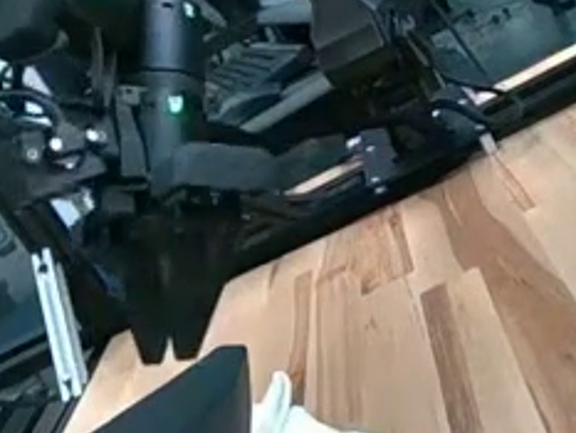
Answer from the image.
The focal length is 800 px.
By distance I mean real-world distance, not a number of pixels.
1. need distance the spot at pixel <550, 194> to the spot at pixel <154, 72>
distance from the spot at pixel <550, 194> to the spot at pixel <154, 72> is roughly 297 mm
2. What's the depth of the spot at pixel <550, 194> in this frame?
From the lens, the spot at pixel <550, 194> is about 565 mm away.
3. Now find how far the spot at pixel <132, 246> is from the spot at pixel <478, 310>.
As the crow flies, the spot at pixel <478, 310> to the spot at pixel <132, 246> is 207 mm.
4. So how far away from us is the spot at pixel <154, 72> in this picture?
The depth at the spot at pixel <154, 72> is 426 mm.
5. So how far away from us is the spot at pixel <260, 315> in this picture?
The z-distance from the camera to the spot at pixel <260, 315> is 649 mm.
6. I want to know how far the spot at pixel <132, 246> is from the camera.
The camera sees the spot at pixel <132, 246> at a depth of 418 mm.
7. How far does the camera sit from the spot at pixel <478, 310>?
The camera is separated from the spot at pixel <478, 310> by 478 mm.
